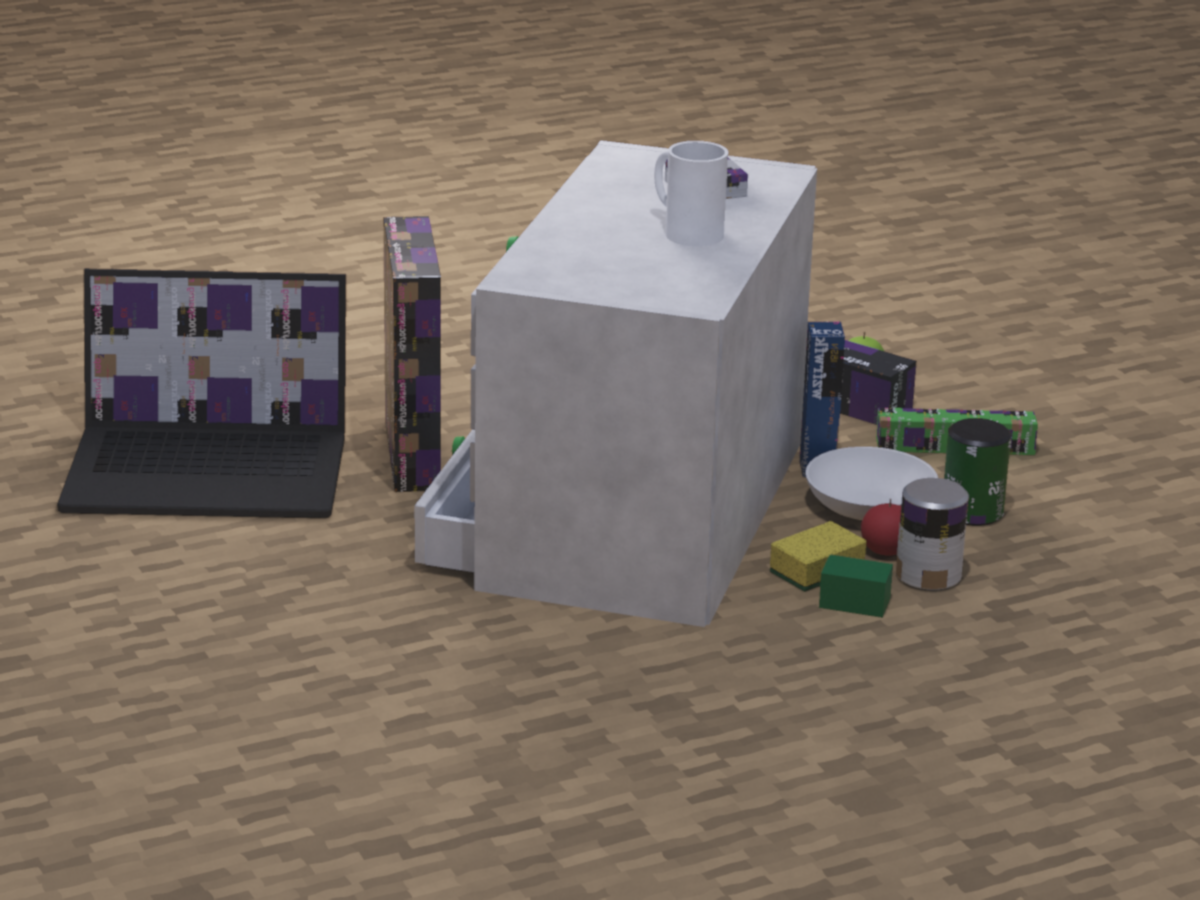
<question>The sponge located at [812, 553] is how far from the camera?</question>
<answer>Approximately 3.19 metres.</answer>
<question>what is distance of the spot at [9, 662] to the camera</question>
<answer>Approximately 3.01 metres.</answer>
<question>How far back from the lens is the block located at [855, 586]?</question>
<answer>Approximately 3.13 metres.</answer>
<question>Give me the depth of the spot at [563, 528].</question>
<answer>Approximately 3.11 metres.</answer>
<question>Depth estimate for the can located at [979, 466], please.</question>
<answer>Approximately 3.31 metres.</answer>
